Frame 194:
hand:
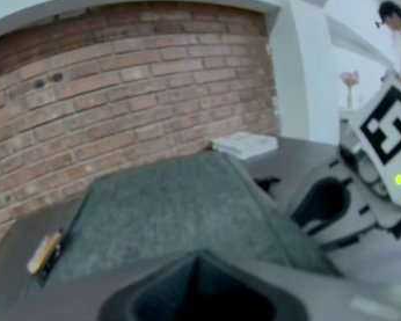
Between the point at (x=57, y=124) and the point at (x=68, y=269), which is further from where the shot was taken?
The point at (x=57, y=124).

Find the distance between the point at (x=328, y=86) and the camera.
87 cm.

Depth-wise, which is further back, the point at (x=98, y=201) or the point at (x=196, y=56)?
The point at (x=196, y=56).

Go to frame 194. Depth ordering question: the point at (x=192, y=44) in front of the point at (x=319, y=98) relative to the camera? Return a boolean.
True

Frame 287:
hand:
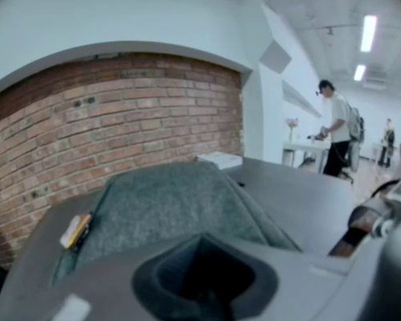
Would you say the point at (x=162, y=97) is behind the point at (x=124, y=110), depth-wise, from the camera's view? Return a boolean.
True

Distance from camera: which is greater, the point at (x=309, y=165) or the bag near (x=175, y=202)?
The point at (x=309, y=165).

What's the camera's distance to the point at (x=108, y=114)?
49 cm.

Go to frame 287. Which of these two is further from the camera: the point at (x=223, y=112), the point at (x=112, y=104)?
The point at (x=223, y=112).

